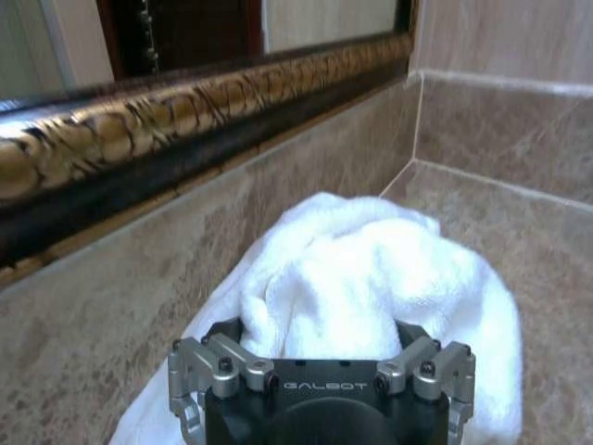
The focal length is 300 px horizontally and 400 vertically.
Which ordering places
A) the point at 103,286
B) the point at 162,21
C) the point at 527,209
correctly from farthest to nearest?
the point at 162,21, the point at 527,209, the point at 103,286

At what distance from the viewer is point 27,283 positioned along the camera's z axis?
0.136m

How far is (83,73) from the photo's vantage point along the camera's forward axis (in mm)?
1329

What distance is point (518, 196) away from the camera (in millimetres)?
475

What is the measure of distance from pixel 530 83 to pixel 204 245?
506 millimetres

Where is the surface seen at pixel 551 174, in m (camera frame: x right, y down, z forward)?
(0.385, -0.058, 0.461)

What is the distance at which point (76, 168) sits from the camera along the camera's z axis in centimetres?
13.2

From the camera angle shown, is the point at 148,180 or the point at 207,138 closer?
the point at 148,180

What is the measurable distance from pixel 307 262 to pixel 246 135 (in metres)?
0.084

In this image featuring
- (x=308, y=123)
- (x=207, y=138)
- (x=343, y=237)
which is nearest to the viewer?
(x=207, y=138)

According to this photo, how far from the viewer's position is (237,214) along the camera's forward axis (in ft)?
0.762

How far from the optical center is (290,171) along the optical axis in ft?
0.903

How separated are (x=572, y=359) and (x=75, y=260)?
1.236ft

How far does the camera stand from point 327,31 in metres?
0.611

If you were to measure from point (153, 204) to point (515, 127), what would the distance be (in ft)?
1.726

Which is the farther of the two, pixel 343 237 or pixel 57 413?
pixel 343 237

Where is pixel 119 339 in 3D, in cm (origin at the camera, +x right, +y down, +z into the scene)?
(-10.6, 5.0, 17.6)

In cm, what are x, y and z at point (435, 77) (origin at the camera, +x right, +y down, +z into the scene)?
(23.3, -19.1, 52.0)

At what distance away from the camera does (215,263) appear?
223mm

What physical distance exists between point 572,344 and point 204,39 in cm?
101.3

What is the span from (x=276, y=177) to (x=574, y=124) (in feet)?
1.483

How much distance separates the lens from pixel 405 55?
42.2cm

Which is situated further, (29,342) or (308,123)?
(308,123)
